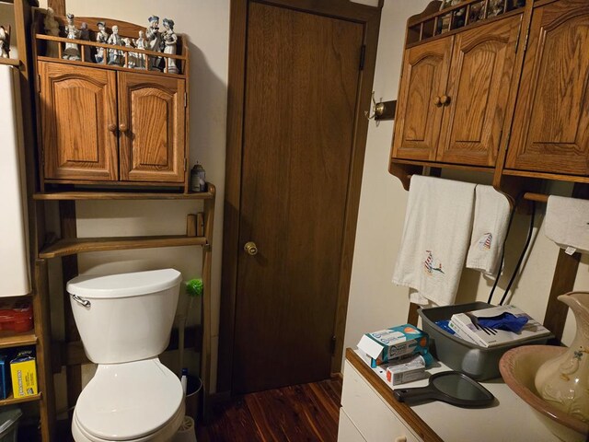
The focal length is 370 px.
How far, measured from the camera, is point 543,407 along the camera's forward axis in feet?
2.63

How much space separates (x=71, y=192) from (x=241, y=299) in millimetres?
1000

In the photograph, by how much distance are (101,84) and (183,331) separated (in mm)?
1185

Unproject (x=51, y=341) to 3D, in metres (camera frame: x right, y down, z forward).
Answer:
(-1.11, 0.55, 1.71)

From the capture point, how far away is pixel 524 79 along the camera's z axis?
39.1 inches

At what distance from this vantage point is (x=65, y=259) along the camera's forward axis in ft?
5.49

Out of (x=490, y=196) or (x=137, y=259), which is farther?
(x=137, y=259)

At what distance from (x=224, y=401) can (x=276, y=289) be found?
71 cm

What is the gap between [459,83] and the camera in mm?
1196

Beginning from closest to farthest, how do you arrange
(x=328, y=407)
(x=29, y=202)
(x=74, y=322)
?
(x=29, y=202) → (x=74, y=322) → (x=328, y=407)

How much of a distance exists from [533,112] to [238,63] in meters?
1.30

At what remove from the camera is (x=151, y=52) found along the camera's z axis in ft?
4.78

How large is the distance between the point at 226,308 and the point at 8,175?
1160mm

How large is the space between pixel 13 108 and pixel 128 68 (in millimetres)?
409

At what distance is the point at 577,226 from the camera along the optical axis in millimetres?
948

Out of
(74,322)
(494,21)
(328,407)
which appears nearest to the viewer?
(494,21)

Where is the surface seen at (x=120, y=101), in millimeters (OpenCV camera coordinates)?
(-673, -460, 1443)

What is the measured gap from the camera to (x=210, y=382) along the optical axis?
209cm

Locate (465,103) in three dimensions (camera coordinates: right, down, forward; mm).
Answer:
(536, -368, 1174)

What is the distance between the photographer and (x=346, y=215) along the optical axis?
2.19m

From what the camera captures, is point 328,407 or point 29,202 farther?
point 328,407

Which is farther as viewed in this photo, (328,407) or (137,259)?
(328,407)

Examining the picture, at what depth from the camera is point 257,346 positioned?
7.13 feet
